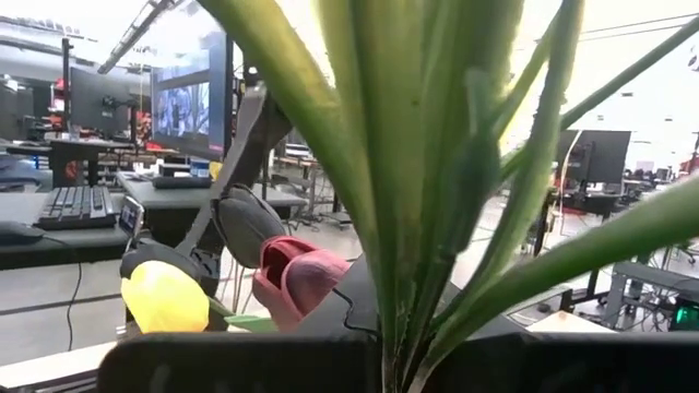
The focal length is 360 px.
Q: Okay, pixel (131, 176) versus pixel (374, 126): which one's closer to the camera?
A: pixel (374, 126)
Q: the depth at pixel (69, 52) in cm? Just the number.
A: 282.4
Q: Say the depth of pixel (482, 320). Use cm. Just the number.
A: 6.2
Q: Which one is farther, camera-wise: pixel (58, 366) or pixel (439, 36)?
A: pixel (58, 366)
Q: Pixel (131, 176) and pixel (374, 126): distance in cm? Just the number.
A: 133.4
Q: What is the distance between the camera and pixel (425, 373) in cm? Just the number.
A: 6.8
